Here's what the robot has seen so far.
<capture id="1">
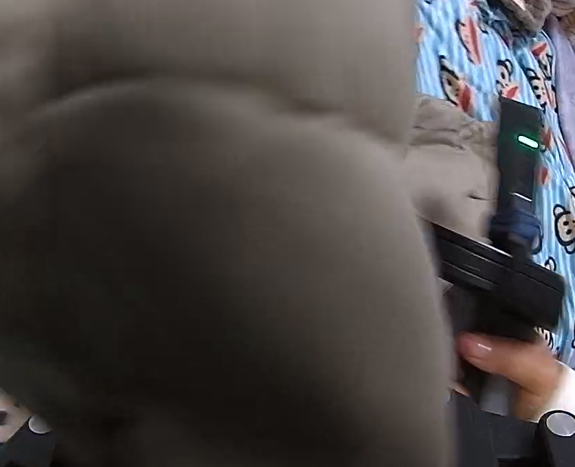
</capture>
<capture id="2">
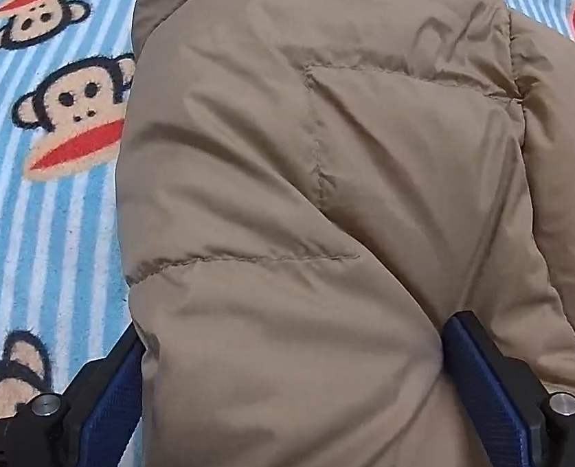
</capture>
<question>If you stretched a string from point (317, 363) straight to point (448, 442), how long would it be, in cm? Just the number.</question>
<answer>4.0</answer>
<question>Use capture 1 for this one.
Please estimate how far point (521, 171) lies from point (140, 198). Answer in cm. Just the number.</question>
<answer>21.5</answer>
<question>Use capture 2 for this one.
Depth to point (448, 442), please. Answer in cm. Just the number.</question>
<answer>8.8</answer>
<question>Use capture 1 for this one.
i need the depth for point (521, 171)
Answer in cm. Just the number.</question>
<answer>20.6</answer>
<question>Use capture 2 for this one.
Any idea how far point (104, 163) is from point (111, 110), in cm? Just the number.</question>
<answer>3.1</answer>
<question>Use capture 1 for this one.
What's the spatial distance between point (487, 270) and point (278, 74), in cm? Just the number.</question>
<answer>18.8</answer>
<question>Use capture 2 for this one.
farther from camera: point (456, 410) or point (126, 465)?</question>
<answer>point (126, 465)</answer>
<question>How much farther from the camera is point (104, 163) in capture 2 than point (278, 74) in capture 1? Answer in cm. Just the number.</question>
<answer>13.1</answer>
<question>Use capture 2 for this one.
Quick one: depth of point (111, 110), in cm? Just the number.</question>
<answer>19.6</answer>
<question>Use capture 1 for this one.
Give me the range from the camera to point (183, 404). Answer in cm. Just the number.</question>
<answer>5.7</answer>
